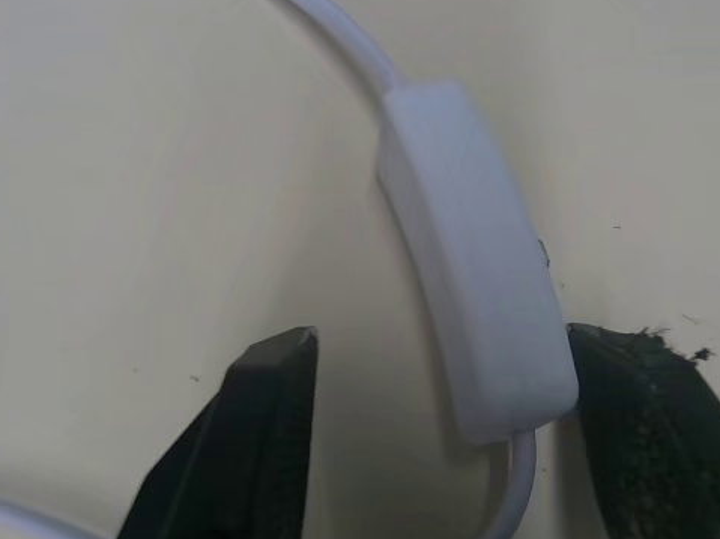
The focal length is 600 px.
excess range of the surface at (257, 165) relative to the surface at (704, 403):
5.6 cm
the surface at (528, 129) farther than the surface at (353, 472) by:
2.2 cm
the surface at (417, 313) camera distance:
10.9 cm
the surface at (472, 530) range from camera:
9.0 cm
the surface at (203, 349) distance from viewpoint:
11.2 cm
